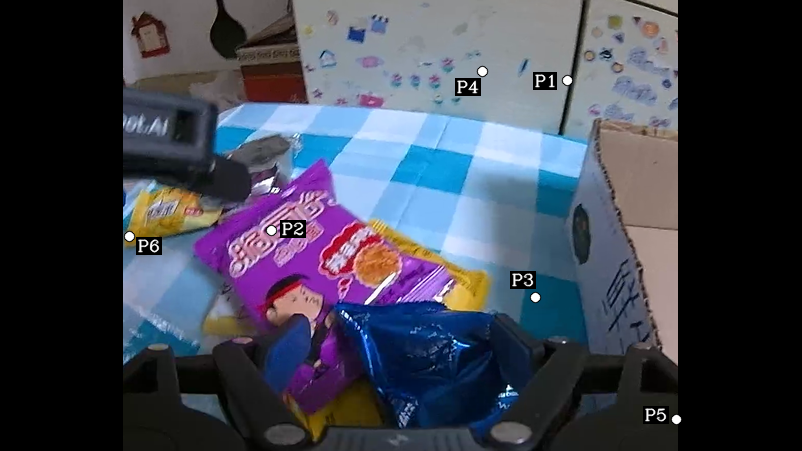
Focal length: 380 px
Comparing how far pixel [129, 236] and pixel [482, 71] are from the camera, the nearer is pixel [129, 236].
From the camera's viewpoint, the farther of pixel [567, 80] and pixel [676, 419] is pixel [567, 80].
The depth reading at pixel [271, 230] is 0.192 m.
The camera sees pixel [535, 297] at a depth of 0.213 m.
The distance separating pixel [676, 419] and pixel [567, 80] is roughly 0.320 m.
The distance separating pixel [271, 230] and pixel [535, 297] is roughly 0.153 m.
